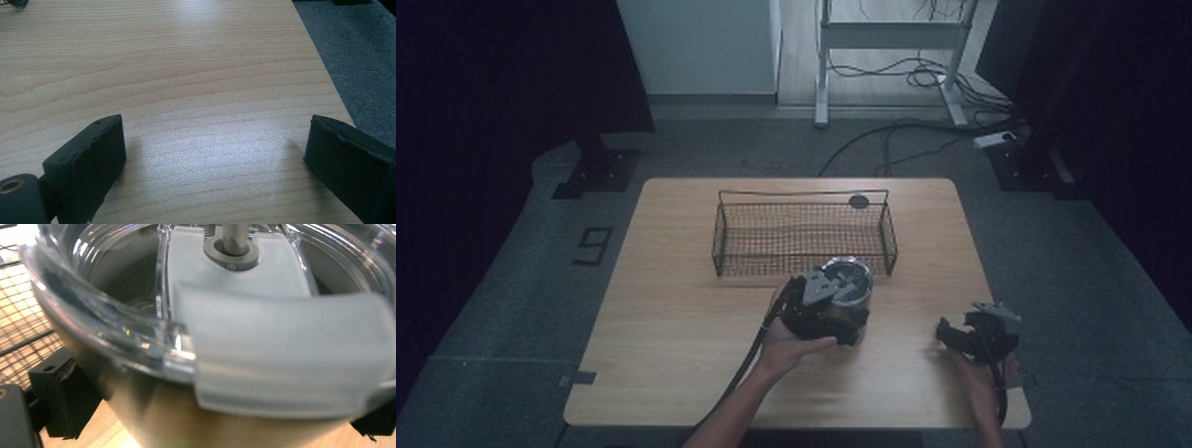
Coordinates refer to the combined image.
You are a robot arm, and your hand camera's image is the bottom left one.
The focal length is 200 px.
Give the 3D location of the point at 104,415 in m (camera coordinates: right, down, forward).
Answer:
(-0.093, 0.080, 0.202)

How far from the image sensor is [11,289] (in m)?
0.315

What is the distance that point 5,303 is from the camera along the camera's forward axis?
11.61 inches

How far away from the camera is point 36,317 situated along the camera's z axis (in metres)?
0.283

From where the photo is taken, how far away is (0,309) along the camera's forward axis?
0.287m

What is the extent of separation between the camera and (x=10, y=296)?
1.003 feet

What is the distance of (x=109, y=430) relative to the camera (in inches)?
7.62

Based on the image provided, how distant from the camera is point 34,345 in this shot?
9.86 inches

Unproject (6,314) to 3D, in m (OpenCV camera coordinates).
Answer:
(-0.269, -0.031, 0.283)

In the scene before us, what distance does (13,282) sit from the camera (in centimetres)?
32.4

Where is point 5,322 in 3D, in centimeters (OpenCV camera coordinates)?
(-26.0, -1.9, 27.2)

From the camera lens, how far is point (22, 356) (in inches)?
9.39
